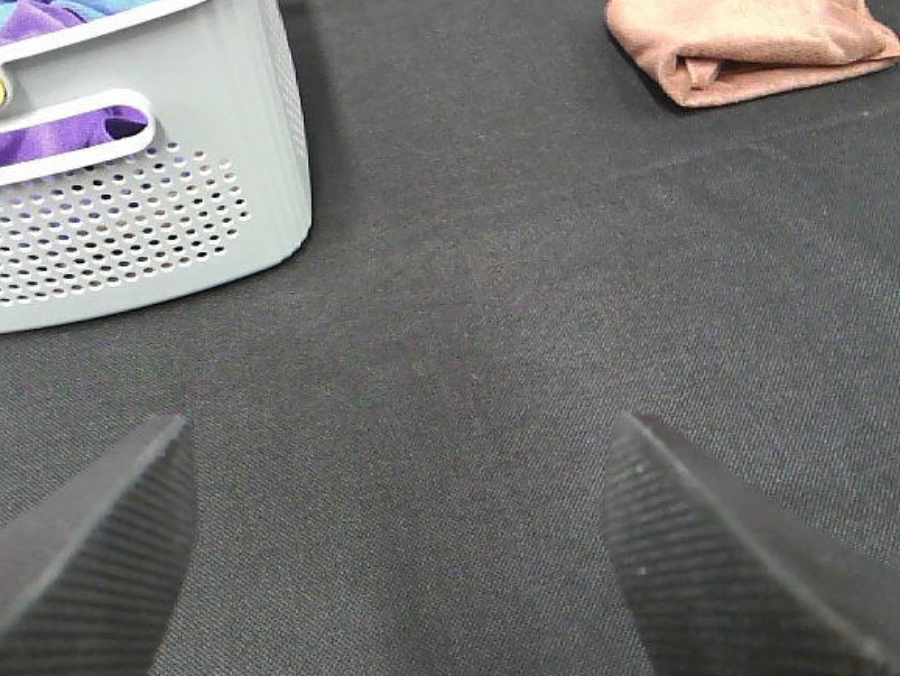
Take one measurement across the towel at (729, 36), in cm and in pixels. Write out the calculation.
True span ≈ 18.6 cm
Endpoints: (634, 62), (864, 1)
Apparent span = √((864 − 634)² + (62 − 1)²) = 238 px
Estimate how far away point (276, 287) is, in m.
0.476
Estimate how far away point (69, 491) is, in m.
0.092
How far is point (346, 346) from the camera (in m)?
0.441
